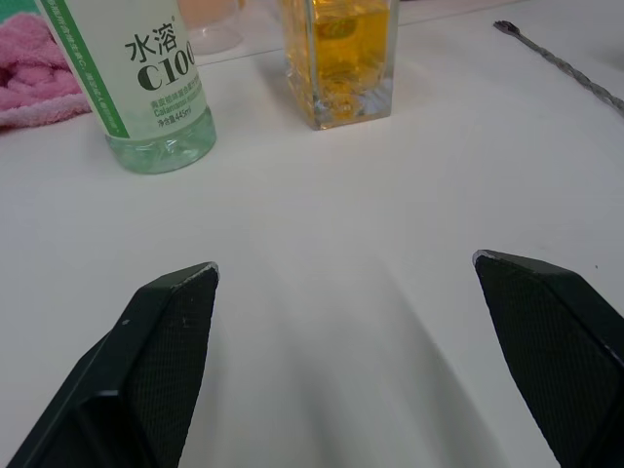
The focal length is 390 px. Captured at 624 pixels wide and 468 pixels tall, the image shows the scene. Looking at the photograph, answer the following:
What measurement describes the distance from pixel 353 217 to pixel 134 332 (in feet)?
0.445

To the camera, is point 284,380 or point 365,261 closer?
point 284,380

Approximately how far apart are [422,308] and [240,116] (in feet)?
0.608

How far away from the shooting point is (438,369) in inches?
5.21

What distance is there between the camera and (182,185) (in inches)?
8.47

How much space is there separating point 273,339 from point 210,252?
0.057m

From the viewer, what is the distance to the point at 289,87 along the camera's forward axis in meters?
0.290

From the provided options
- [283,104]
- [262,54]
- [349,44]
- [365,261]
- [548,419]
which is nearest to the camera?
[548,419]

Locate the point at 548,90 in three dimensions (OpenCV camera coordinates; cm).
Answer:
(16.1, -9.7, 25.6)

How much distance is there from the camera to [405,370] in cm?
13.3

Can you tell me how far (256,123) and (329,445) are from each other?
0.201 m

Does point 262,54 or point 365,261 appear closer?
point 365,261

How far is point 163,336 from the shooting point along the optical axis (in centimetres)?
6.7

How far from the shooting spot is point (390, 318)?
0.148 m

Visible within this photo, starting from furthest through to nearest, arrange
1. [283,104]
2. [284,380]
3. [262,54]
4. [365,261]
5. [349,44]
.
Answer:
[262,54] → [283,104] → [349,44] → [365,261] → [284,380]

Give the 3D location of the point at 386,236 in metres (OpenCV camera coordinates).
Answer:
(0.035, 0.001, 0.177)

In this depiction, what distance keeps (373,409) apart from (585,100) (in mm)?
242

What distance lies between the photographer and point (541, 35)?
316 mm

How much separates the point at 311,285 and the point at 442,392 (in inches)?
2.50

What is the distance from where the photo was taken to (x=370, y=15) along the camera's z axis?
203mm

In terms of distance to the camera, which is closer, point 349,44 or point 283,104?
point 349,44

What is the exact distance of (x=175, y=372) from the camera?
0.233 ft

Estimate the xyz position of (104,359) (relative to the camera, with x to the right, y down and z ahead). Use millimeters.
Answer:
(-33, 20, 60)
